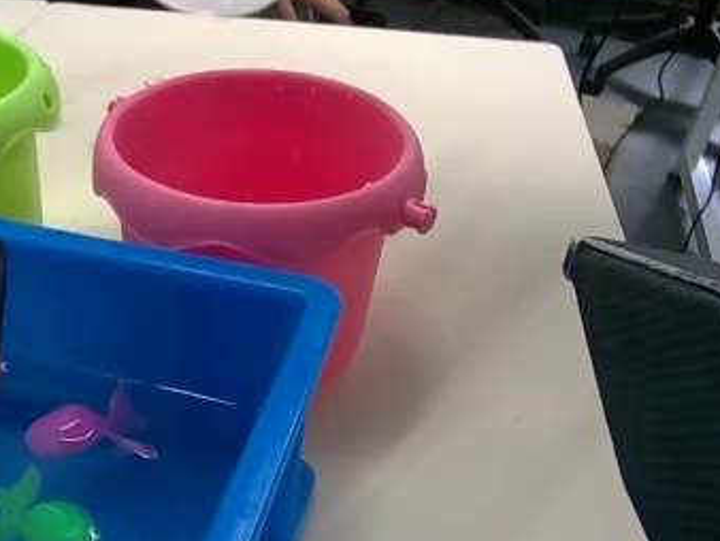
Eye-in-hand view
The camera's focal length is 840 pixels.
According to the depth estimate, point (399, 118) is 29.6 cm from the camera.
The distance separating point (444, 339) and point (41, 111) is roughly 17.4 cm.
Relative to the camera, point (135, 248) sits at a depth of 23.7 cm.
